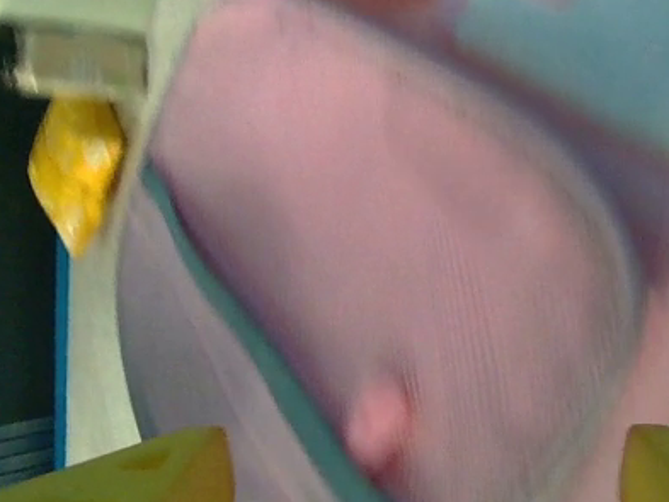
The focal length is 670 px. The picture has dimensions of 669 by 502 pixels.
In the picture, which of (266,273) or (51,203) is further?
(51,203)

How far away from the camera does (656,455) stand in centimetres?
7.7

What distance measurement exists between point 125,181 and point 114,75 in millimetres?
91

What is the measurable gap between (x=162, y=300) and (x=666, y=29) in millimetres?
201

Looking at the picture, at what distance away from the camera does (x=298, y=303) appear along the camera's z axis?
0.698 ft

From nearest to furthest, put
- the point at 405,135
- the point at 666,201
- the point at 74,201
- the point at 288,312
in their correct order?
1. the point at 666,201
2. the point at 405,135
3. the point at 288,312
4. the point at 74,201

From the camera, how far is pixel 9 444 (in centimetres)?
76.2

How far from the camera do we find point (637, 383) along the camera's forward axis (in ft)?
0.447

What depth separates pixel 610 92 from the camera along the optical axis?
5.88 inches

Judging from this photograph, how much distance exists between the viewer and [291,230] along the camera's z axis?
0.221 m

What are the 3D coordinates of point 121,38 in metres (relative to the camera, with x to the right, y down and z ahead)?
(-0.160, -0.162, 0.517)

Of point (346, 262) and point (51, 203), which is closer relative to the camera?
point (346, 262)

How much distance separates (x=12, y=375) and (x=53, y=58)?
15.68 inches

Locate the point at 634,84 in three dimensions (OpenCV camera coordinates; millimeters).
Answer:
(69, -39, 145)

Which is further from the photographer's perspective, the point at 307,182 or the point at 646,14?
the point at 307,182

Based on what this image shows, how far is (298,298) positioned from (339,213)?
31 mm

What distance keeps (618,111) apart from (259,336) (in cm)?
13.2

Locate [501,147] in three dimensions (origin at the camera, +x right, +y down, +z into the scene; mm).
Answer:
(41, -26, 160)

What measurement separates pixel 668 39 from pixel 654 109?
0.016m

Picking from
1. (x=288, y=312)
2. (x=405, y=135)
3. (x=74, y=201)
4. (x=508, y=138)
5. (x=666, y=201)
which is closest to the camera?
(x=666, y=201)

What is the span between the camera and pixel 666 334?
13.3 cm

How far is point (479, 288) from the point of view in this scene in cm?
16.3

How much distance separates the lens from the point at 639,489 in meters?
0.085
